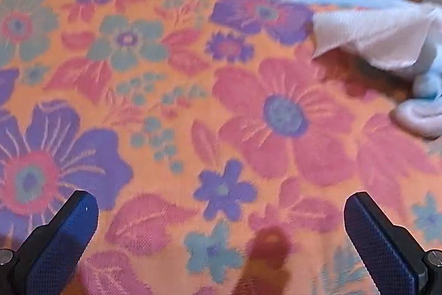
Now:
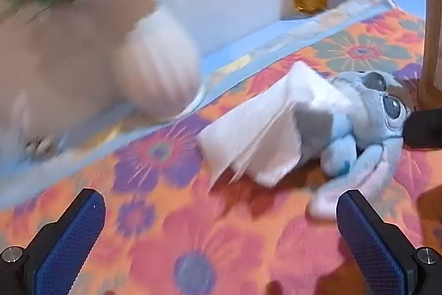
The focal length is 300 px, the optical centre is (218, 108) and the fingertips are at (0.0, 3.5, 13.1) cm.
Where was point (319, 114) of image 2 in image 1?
[431, 44]
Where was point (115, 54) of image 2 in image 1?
out of view
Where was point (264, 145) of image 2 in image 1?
[390, 38]
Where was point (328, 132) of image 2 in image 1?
[429, 63]
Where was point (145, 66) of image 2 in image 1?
out of view
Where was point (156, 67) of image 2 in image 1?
out of view
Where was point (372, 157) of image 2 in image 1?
out of view
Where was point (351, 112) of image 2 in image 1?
out of view
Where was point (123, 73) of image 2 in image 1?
out of view
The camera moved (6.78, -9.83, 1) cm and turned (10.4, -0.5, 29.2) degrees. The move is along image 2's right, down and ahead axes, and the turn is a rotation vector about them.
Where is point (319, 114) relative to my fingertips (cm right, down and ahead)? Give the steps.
Match in image 1: (431, 44)
Lens distortion: too large to triangulate
Estimated depth: about 17.5 cm
Right of the camera: about 6.2 cm
Down from the camera: about 0.4 cm
Offset = (right, down, depth) - fingertips = (6.2, 0.4, 17.5) - (0.0, 3.5, 13.1) = (6.2, -3.1, 4.4) cm
Would the fingertips close on that exact spot? no
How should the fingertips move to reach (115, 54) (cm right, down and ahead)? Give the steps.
Match in image 1: out of view, so can't triangulate
Estimated depth: about 28.9 cm
Right of the camera: about -10.4 cm
Down from the camera: about -5.5 cm
Offset = (right, down, depth) - fingertips = (-10.4, -5.5, 28.9) - (0.0, 3.5, 13.1) = (-10.4, -9.0, 15.8) cm
Would the fingertips close on that exact spot? no
